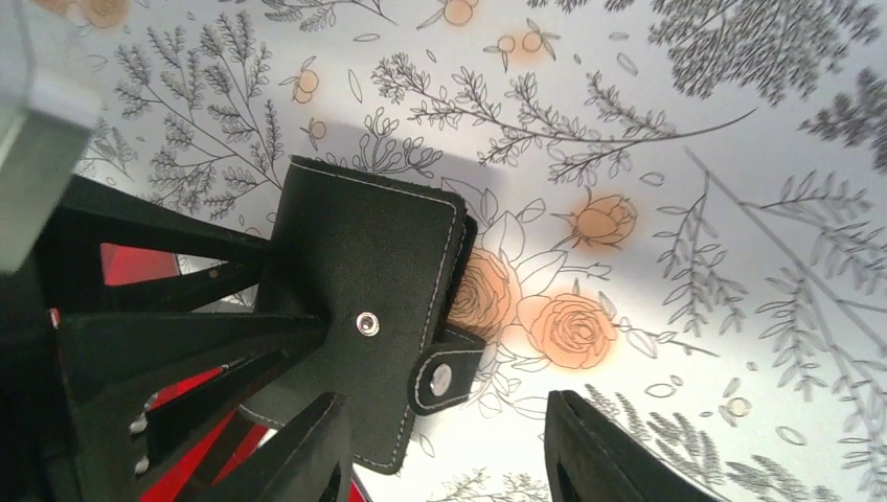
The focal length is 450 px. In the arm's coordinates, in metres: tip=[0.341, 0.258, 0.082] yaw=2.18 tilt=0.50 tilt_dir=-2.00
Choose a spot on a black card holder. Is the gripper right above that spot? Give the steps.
Black card holder: pixel (373, 234)
Spot straight below the gripper: (510, 344)
Offset right in the picture ≈ -0.044 m
Offset up in the picture ≈ 0.040 m
Picture right, in the arm's axes = (cos(yaw), sin(yaw)) = (cos(2.18), sin(2.18)) = (-0.572, 0.820)
Picture up, in the arm's axes = (-sin(yaw), cos(yaw)) = (-0.820, -0.572)
Move = offset right * picture right + offset up * picture up = -0.044 * (-0.572, 0.820) + 0.040 * (-0.820, -0.572) = (-0.008, -0.059) m
Target = tip + move = (0.341, 0.258) + (-0.008, -0.059) = (0.333, 0.199) m
Distance to move = sqrt((-0.008)^2 + (-0.059)^2) = 0.060 m
Lined up (within 0.02 m)? 0.060 >= 0.02, so no
